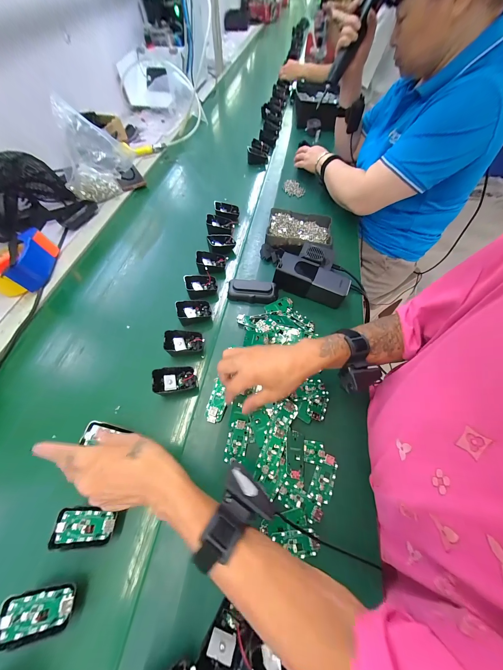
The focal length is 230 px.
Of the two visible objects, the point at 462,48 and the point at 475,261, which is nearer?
the point at 475,261

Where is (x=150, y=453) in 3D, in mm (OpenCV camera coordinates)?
(-119, 140, 266)

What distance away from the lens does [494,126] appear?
433 mm

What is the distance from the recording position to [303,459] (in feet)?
1.142

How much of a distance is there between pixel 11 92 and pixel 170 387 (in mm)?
1291

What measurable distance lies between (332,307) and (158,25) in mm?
1517

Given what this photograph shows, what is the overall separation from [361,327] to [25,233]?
0.731 meters

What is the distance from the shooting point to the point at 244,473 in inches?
10.54

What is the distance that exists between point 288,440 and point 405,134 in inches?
27.60

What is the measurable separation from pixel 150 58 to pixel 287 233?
1.084 m

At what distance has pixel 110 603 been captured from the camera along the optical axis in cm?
31.0

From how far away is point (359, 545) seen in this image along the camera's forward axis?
30.5 centimetres

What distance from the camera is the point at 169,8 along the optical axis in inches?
37.98

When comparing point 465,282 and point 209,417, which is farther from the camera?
point 209,417

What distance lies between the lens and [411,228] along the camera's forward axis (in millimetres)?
639

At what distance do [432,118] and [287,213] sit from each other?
1.113 ft

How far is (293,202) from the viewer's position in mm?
719

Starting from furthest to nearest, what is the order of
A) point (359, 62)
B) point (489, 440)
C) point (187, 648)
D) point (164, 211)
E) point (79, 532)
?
point (164, 211) > point (359, 62) > point (79, 532) > point (187, 648) > point (489, 440)

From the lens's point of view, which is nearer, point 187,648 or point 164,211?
point 187,648

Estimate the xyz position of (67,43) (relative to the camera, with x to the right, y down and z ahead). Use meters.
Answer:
(-0.610, -0.967, 0.747)

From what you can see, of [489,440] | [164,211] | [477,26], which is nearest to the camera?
[489,440]

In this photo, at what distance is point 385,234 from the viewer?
2.169 feet

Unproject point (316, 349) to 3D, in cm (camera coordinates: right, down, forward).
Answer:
(9.1, 2.1, 31.5)
